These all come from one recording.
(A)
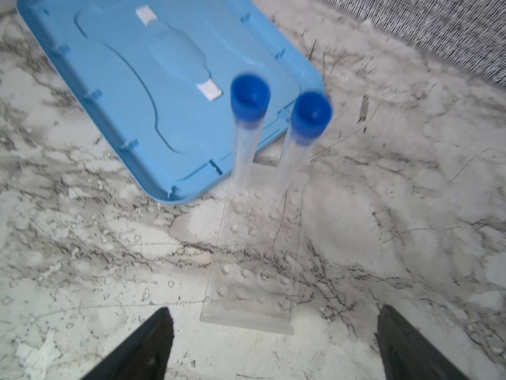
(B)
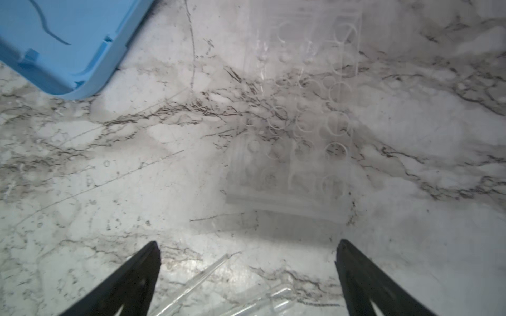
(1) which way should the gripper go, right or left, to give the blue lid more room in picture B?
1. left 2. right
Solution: 2. right
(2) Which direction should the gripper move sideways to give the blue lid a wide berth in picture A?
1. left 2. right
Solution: 2. right
